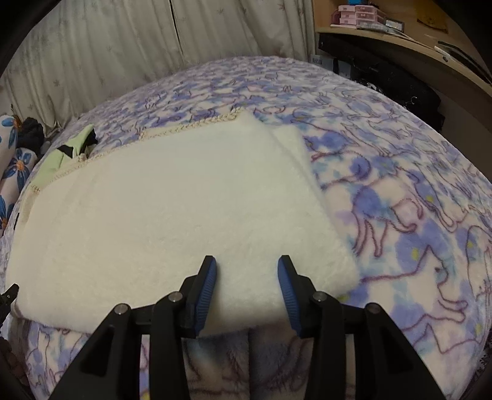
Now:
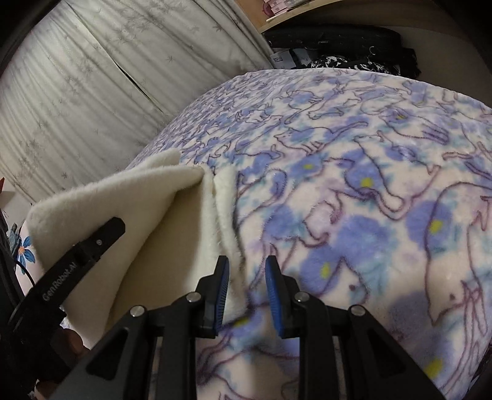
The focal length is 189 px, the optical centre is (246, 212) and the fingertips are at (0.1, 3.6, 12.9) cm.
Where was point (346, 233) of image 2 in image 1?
[429, 228]
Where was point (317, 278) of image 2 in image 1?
[410, 259]
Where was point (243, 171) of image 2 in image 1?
[308, 137]
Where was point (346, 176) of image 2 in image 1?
[415, 187]
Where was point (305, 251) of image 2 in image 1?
[397, 234]
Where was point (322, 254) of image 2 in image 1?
[411, 240]
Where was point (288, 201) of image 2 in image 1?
[373, 185]
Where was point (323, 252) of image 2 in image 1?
[413, 239]
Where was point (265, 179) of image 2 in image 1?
[342, 156]
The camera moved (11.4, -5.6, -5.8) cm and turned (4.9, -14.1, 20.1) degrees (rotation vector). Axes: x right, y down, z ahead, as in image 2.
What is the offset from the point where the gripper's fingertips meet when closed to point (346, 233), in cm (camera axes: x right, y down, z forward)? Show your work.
Same point in image 1: (429, 228)
Lens distortion: too large to triangulate
Depth by eye ≈ 13.0 cm
Right of the camera ≈ 7.6 cm
Down from the camera ≈ 1.6 cm
From the fingertips = (right, down, depth) − fingertips = (7.6, 1.6, 13.0) − (0.1, 3.6, 12.9) = (7.5, -2.0, 0.1) cm
Between the fingers? no
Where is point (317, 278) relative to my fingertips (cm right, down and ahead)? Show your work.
Same point in image 1: (410, 259)
Lens distortion: too large to triangulate
Depth by eye ≈ 12.8 cm
Right of the camera ≈ 5.3 cm
Down from the camera ≈ 4.9 cm
From the fingertips = (right, down, depth) − fingertips = (5.3, 4.9, 12.8) − (0.1, 3.6, 12.9) = (5.2, 1.3, -0.1) cm
Between the fingers? no
